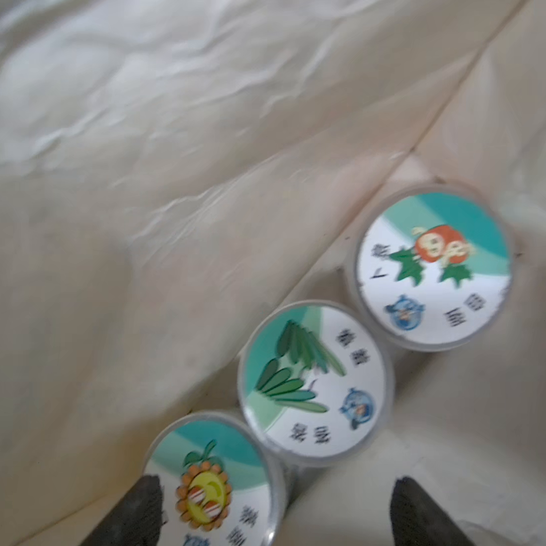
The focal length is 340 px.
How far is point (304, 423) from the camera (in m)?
0.179
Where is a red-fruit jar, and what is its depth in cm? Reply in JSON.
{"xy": [433, 268], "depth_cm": 16.9}
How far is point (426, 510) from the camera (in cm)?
7.7
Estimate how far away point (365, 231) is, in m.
0.182
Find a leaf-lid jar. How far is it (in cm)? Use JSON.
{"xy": [315, 384], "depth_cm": 18.1}
